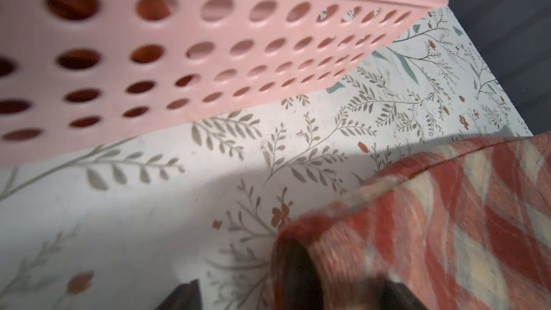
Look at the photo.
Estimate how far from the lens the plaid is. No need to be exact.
7 inches
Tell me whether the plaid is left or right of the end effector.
Right
